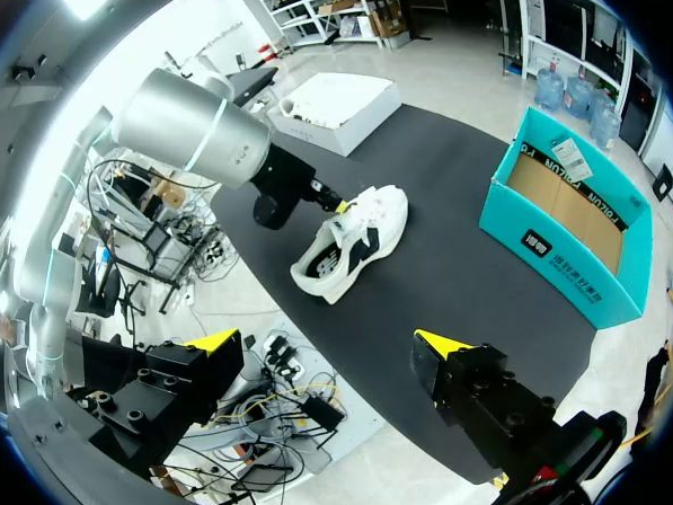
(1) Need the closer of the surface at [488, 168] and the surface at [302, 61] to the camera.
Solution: the surface at [488, 168]
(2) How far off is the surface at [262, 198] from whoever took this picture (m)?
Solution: roughly 0.346 m
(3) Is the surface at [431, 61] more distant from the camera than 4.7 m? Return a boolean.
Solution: false
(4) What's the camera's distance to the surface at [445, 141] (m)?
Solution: roughly 0.548 m
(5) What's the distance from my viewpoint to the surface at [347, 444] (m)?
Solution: roughly 0.876 m
